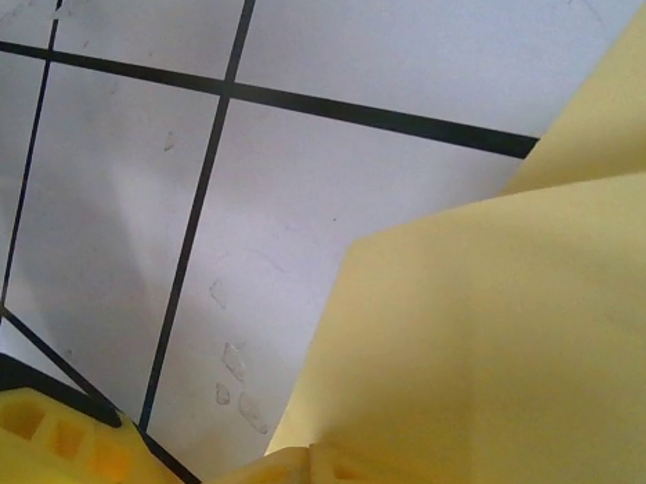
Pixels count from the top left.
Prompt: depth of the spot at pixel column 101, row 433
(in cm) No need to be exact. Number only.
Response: 13

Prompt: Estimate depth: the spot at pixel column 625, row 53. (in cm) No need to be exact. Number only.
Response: 9

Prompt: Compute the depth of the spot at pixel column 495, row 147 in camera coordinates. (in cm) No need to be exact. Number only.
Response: 10

